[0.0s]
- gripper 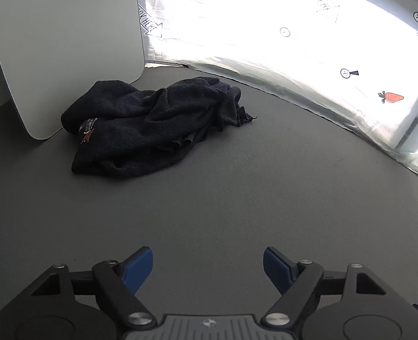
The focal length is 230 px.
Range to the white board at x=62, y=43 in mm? 364
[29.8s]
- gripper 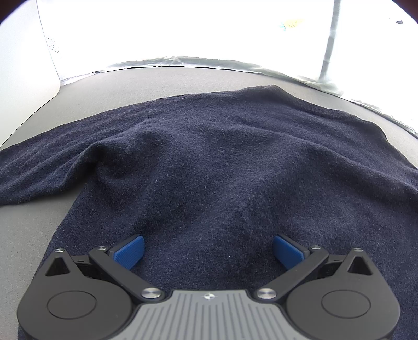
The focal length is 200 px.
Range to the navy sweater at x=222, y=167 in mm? 183
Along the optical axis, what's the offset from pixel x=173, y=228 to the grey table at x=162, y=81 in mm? 223
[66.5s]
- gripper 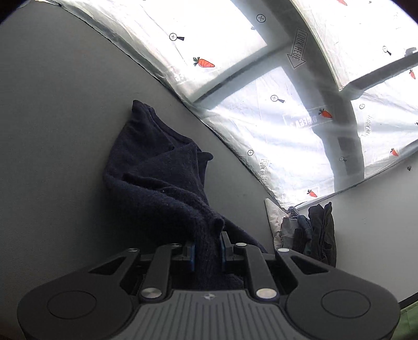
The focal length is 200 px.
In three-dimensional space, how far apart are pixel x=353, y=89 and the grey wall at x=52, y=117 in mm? 917
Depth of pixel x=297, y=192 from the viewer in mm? 1011
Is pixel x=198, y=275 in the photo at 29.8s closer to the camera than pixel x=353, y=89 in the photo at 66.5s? yes
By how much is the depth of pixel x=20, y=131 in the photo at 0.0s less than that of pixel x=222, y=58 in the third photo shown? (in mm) 91
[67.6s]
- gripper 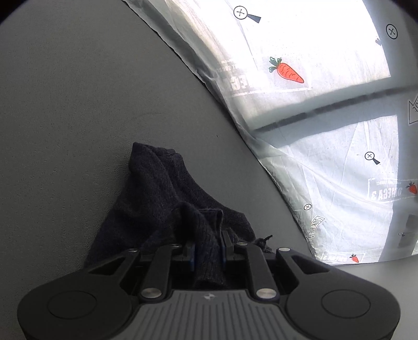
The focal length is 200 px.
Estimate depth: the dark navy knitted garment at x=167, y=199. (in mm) 188
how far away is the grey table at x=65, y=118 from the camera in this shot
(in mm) 141
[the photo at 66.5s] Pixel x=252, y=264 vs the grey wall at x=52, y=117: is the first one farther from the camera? no
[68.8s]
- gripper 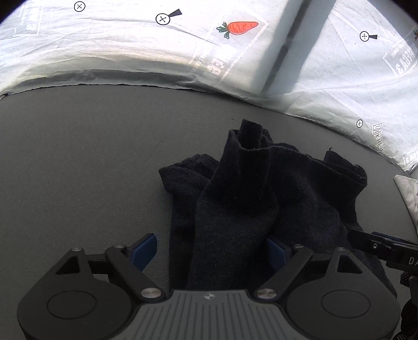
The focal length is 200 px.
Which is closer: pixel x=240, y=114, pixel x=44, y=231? pixel x=44, y=231
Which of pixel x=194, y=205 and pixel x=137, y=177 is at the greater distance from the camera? pixel x=137, y=177
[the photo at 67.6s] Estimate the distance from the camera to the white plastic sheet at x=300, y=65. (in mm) 273
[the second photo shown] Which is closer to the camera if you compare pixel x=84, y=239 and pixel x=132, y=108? pixel x=84, y=239
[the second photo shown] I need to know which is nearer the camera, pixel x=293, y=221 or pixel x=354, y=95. pixel x=293, y=221
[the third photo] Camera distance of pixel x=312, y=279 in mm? 63
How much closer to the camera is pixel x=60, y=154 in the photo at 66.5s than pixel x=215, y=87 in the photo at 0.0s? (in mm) 229
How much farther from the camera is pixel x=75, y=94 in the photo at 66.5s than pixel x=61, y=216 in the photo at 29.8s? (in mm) 120
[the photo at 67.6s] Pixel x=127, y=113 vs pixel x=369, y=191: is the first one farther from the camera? no
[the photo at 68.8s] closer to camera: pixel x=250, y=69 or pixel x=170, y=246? pixel x=170, y=246
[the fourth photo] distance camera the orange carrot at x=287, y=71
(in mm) 294
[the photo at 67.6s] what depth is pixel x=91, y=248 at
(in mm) 135
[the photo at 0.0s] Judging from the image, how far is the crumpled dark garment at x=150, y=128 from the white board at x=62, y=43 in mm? 282
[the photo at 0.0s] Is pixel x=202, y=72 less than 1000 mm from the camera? yes
